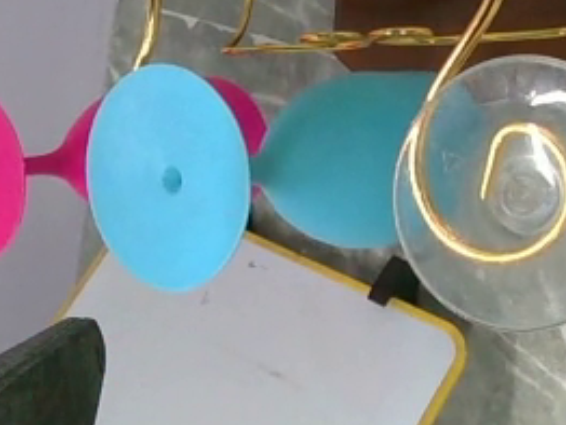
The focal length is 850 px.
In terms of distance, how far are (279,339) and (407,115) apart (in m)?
0.221

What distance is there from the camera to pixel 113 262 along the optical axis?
637 mm

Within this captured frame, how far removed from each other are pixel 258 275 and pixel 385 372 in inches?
4.77

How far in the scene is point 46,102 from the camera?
0.695 metres

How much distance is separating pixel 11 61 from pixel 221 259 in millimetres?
455

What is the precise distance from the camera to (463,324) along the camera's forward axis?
0.508m

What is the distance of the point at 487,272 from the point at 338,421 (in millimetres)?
291

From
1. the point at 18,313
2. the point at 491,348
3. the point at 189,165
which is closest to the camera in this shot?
the point at 189,165

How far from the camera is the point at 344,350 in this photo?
1.667 feet

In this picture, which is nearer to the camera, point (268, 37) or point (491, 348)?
point (491, 348)

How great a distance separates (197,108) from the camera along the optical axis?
0.890 ft

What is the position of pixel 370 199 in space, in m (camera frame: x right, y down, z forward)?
(0.035, -0.005, 0.335)

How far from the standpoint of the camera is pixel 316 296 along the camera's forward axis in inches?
21.14

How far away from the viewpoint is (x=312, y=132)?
332 millimetres

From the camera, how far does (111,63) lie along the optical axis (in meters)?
0.715

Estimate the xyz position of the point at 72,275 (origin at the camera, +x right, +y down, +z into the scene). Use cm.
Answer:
(-18.6, 5.6, 76.6)

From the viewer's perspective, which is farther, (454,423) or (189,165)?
(454,423)

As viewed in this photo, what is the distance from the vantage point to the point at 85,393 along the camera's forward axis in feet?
0.455

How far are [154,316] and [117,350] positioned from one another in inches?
1.37

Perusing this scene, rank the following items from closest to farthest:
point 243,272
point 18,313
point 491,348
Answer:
1. point 491,348
2. point 243,272
3. point 18,313

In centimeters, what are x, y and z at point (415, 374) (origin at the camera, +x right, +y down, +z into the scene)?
(7.7, 9.3, 47.9)

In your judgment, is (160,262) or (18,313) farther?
(18,313)

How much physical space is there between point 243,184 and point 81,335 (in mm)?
130
